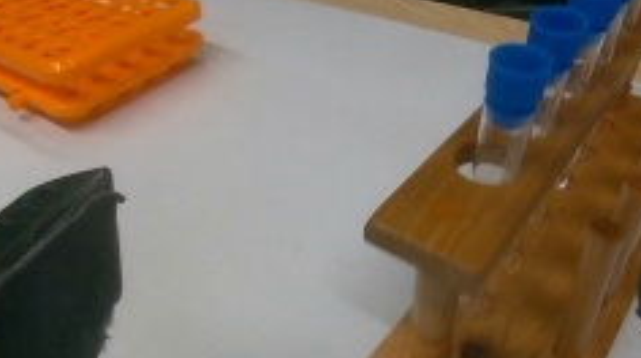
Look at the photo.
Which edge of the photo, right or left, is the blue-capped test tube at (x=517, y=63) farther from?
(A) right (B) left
B
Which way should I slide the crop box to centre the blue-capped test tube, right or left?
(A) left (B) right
B
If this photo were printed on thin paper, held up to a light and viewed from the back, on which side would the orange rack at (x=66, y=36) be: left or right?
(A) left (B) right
B
